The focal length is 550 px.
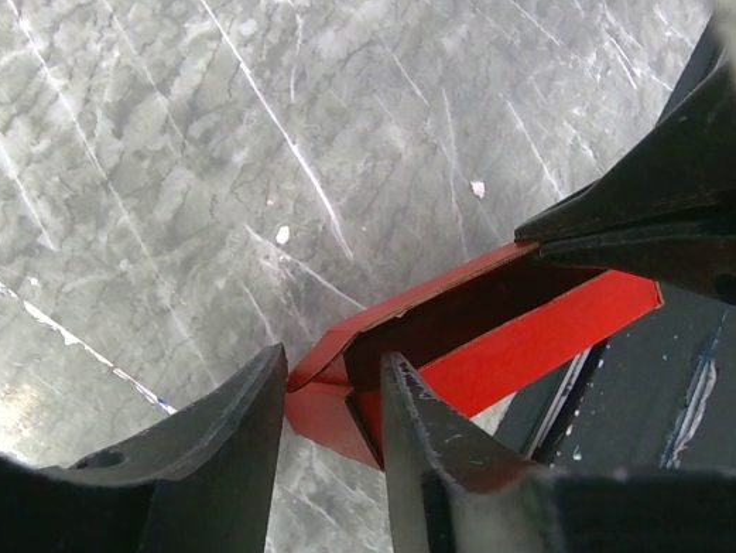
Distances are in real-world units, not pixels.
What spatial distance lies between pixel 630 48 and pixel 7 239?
360 mm

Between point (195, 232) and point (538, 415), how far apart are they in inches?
7.25

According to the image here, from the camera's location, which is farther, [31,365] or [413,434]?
[31,365]

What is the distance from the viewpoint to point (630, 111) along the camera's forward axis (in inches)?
13.48

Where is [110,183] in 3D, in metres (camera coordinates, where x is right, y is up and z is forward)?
(-0.101, 0.037, 0.216)

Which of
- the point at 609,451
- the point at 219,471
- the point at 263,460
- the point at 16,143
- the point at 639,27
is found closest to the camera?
the point at 219,471

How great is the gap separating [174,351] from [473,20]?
0.774 feet

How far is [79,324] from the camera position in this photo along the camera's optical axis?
201 millimetres

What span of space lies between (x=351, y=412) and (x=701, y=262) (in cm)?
9.4

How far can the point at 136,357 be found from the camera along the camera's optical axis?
0.675ft

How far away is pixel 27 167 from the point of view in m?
0.205

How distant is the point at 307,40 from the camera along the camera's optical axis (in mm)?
265

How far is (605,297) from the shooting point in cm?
18.4

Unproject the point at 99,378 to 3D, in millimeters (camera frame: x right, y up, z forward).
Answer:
(-99, -38, 199)

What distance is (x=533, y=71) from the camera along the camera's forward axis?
12.48 inches

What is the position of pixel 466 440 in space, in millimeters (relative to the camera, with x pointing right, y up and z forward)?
(15, -25, 85)

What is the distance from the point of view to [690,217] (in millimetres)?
106

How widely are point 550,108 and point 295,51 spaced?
14.8 cm

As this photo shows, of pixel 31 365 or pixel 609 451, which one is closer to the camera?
pixel 31 365

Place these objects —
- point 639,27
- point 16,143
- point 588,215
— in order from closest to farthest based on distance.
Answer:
point 588,215
point 16,143
point 639,27

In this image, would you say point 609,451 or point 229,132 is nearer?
point 229,132

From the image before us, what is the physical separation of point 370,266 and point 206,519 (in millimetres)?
189

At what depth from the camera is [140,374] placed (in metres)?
0.205
